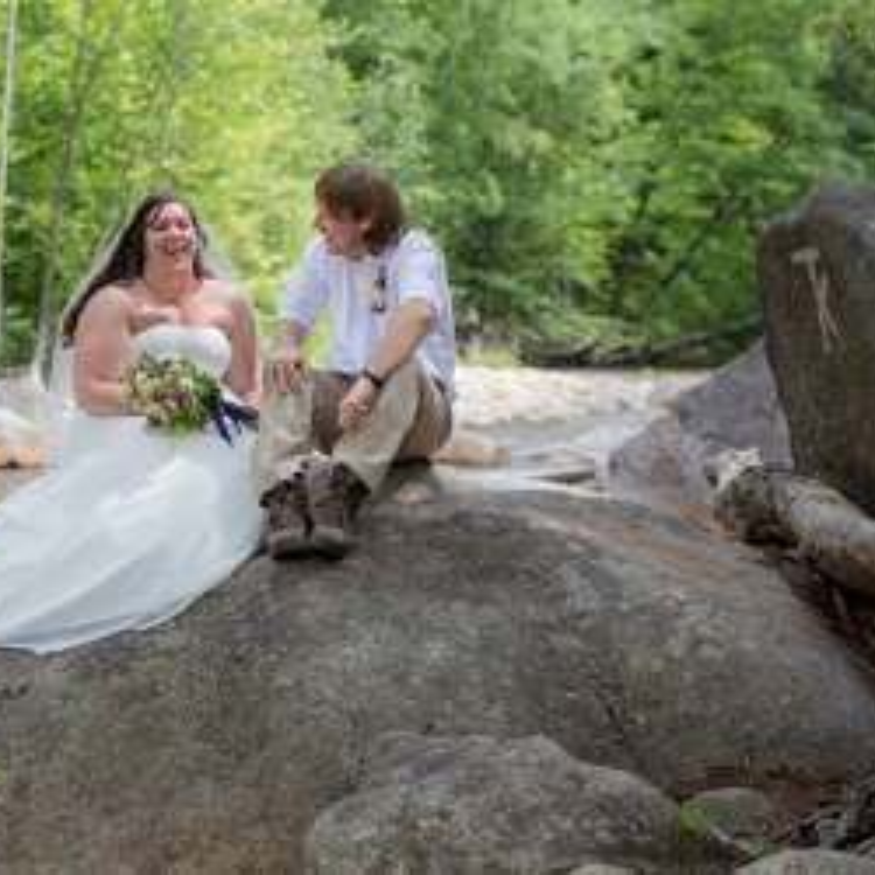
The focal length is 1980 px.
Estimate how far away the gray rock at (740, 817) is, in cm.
509.8
